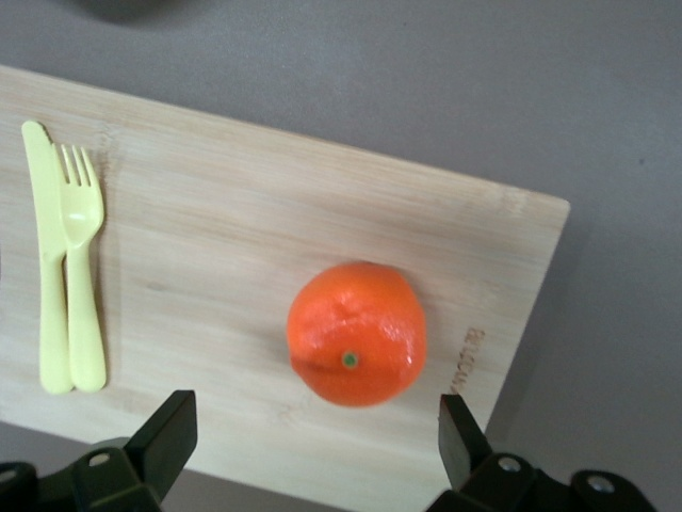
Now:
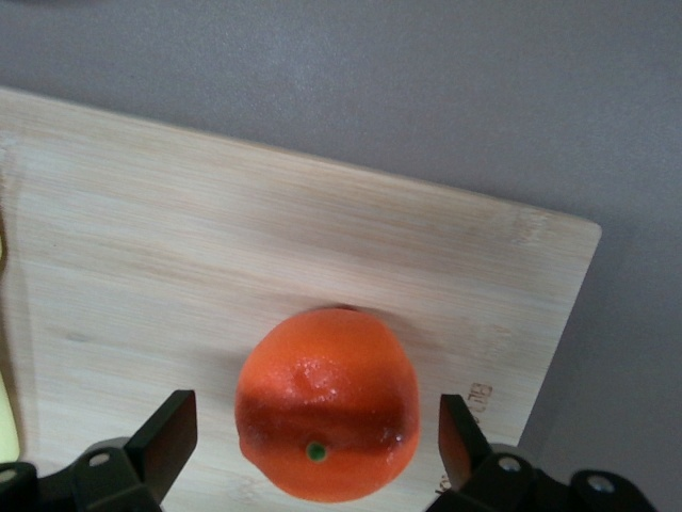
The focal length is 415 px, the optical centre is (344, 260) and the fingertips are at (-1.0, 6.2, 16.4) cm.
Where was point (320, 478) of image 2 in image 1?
[351, 382]
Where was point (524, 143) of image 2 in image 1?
[512, 137]
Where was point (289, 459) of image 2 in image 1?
[328, 365]
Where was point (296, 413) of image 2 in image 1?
[335, 331]
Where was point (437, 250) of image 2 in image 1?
[441, 219]
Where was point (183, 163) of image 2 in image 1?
[247, 150]
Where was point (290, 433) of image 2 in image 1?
[330, 346]
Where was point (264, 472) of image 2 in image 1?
[307, 381]
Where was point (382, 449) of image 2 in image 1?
[397, 362]
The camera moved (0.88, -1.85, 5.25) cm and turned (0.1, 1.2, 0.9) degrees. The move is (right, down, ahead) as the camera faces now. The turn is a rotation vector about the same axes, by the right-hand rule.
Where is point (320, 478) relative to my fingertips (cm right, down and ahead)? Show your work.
Same point in image 1: (351, 382)
Lens distortion: small
Without the rotation = (351, 382) rotated by (-0.1, -1.2, -0.9) degrees = (344, 383)
Disparity in y = 383 - 478 = -95 px
Pixels from centre = 383 - 260 = 123 px
Depth = (focal length * move down - pixels from centre * move ahead) / disparity = (415 * (-1.85) - 123 * 5.25) / (-95) = (-767.75 - 645.75) / (-95) = -1413.5 / (-95) = 14.9 cm
Right of the camera = (x - centre x) * depth / focal length = (320 - 344) * 14.9 / 415 = -0.9 cm
Down from the camera = (y - centre y) * depth / focal length = (478 - 260) * 14.9 / 415 = 7.8 cm
Offset = (right, down, depth) - fingertips = (-0.9, 7.8, 14.9) - (-1.0, 6.2, 16.4) = (0.1, 1.6, -1.5) cm
Between the fingers? maybe
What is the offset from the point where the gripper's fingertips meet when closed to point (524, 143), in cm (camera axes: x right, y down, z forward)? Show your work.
Same point in image 1: (512, 137)
Lens distortion: small
Without the rotation = (512, 137) rotated by (-0.1, -1.2, -0.9) degrees = (500, 136)
Disparity in x = 500 - 524 = -24 px
Pixels from centre = 500 - 344 = 156 px
Depth = (focal length * move right - pixels from centre * move ahead) / disparity = (415 * 0.88 - 156 * 5.25) / (-24) = (365.2 - 819) / (-24) = -453.8 / (-24) = 18.9 cm
Right of the camera = (x - centre x) * depth / focal length = (524 - 344) * 18.9 / 415 = 8.2 cm
Down from the camera = (y - centre y) * depth / focal length = (143 - 260) * 18.9 / 415 = -5.3 cm
Offset = (right, down, depth) - fingertips = (8.2, -5.3, 18.9) - (-1.0, 6.2, 16.4) = (9.2, -11.5, 2.5) cm
Between the fingers? no
